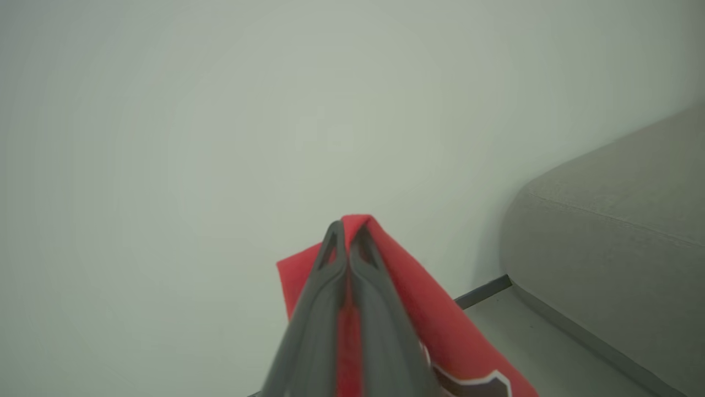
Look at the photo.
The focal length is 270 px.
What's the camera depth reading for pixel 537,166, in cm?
64.9 cm

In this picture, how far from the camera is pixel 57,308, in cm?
43.7 cm

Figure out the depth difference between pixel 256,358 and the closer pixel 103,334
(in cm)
10.4 cm

